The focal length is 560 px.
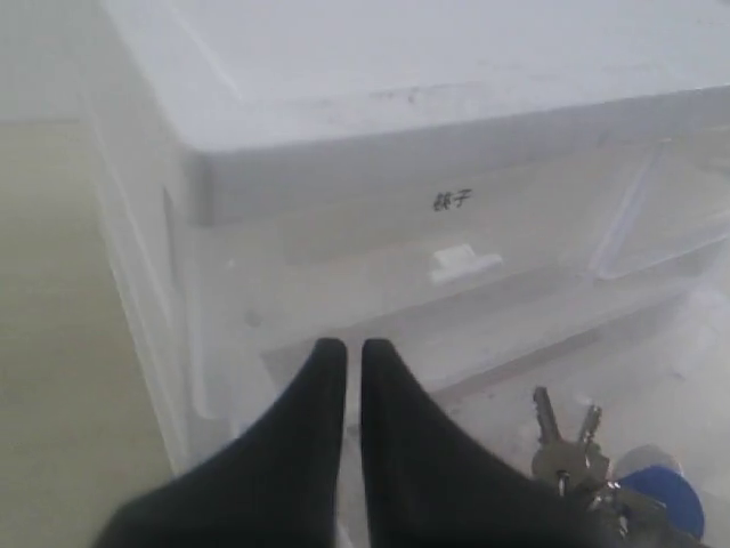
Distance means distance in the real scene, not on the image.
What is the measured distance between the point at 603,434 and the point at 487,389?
0.250ft

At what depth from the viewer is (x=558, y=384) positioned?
0.39 m

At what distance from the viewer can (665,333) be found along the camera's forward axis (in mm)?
442

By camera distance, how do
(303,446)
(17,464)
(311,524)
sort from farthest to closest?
(17,464), (303,446), (311,524)

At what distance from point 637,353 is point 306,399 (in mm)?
400

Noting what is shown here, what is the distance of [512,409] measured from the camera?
369 millimetres

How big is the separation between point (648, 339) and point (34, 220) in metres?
0.48

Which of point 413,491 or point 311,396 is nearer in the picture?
point 413,491

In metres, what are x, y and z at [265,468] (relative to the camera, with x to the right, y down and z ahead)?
(-0.012, 0.026, 0.067)

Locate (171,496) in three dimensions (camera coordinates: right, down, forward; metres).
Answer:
(-0.020, 0.026, 0.061)

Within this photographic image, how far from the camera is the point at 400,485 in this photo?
0.06 m

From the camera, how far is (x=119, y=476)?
293 mm

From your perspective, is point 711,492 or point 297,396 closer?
point 297,396

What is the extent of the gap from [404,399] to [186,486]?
0.04 m

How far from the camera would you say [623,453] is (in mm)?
354

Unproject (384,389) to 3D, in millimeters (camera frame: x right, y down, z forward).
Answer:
(4, 23, 90)

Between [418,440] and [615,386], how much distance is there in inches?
14.63

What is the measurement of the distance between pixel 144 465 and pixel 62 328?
0.12 metres

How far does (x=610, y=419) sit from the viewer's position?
0.37 m

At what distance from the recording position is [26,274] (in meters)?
0.40

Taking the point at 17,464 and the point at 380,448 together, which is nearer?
the point at 380,448

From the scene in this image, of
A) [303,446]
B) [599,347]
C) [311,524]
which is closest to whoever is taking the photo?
[311,524]

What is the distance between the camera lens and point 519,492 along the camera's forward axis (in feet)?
0.19
